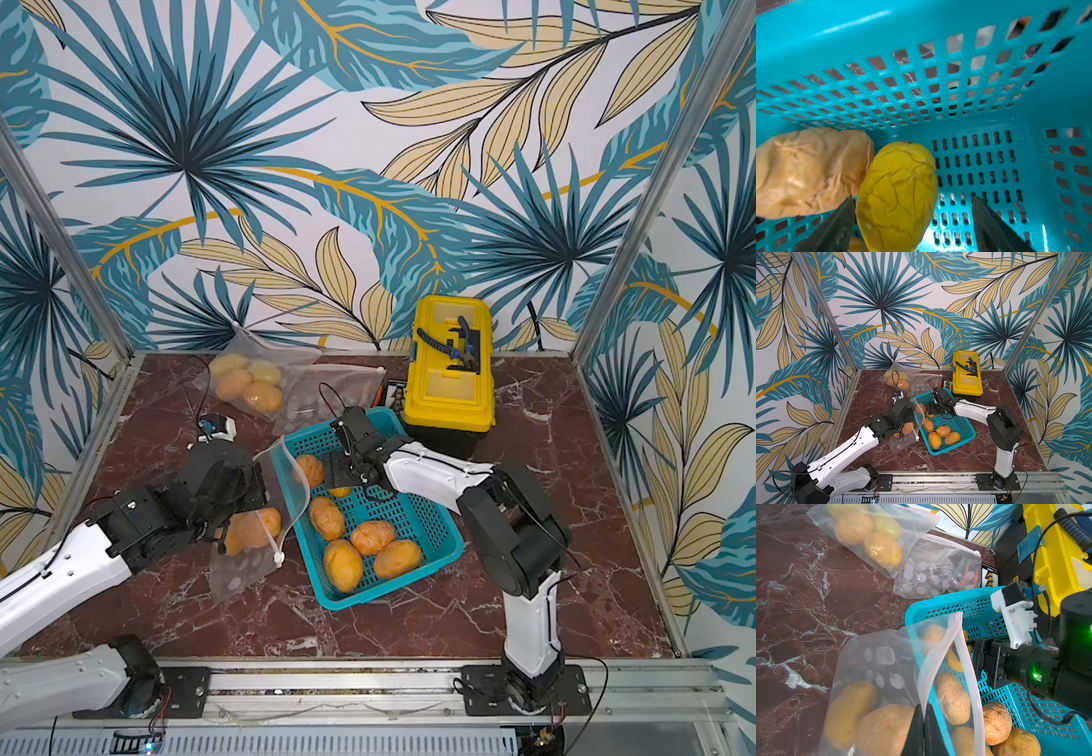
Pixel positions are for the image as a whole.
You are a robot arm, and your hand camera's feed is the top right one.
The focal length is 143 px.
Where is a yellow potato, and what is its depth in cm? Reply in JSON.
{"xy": [899, 191], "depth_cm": 9.1}
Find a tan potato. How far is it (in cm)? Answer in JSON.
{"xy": [800, 171], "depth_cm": 8.4}
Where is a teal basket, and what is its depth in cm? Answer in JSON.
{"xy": [910, 30], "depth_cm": 4.7}
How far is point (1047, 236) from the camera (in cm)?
11.0
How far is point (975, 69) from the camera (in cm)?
6.9
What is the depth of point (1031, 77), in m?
0.076
